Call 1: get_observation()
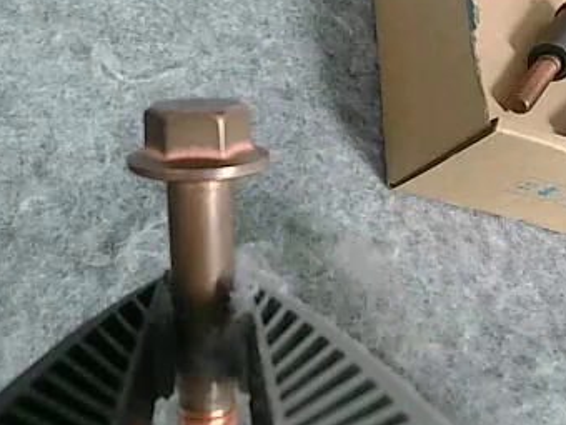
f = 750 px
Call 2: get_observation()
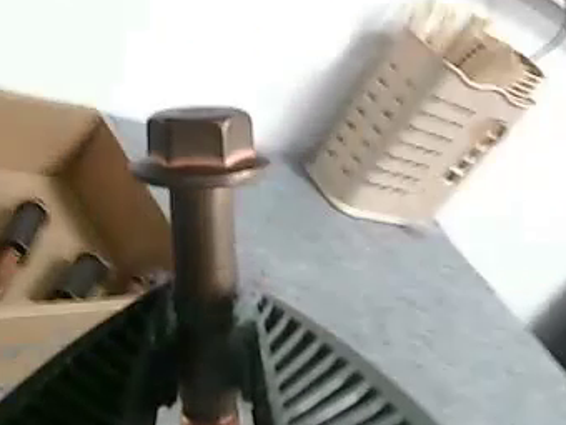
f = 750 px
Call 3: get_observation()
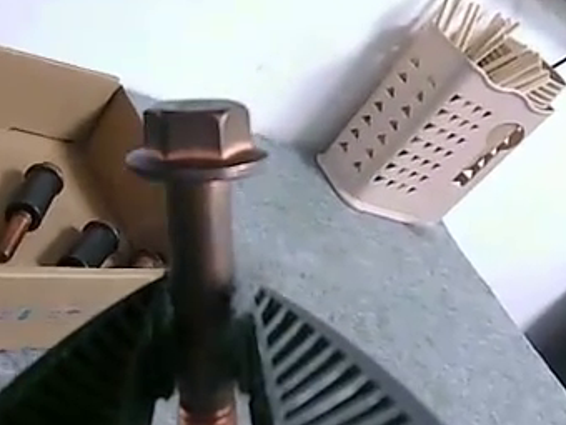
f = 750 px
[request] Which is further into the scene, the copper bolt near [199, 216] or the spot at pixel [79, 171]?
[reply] the spot at pixel [79, 171]
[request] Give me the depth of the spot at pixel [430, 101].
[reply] 65.8 centimetres
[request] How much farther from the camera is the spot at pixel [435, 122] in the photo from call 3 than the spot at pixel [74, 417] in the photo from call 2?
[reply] 57.2 centimetres
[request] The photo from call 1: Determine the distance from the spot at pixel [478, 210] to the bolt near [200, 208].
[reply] 18.1 centimetres
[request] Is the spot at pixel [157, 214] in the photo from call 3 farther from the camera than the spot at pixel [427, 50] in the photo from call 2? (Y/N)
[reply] N
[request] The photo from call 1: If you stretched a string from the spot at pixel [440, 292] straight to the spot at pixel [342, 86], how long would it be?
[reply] 7.7 centimetres
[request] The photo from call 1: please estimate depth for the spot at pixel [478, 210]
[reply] 27.2 centimetres
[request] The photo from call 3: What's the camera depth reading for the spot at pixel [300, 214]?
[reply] 60.2 centimetres
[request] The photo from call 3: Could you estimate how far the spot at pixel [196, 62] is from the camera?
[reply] 58.5 centimetres
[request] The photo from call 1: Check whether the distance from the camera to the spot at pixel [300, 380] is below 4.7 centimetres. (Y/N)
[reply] N
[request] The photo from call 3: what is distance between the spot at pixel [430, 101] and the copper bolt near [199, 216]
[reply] 57.6 centimetres
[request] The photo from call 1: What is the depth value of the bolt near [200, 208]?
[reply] 10.9 centimetres
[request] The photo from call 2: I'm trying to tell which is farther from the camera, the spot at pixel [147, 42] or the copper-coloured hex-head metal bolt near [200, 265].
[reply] the spot at pixel [147, 42]
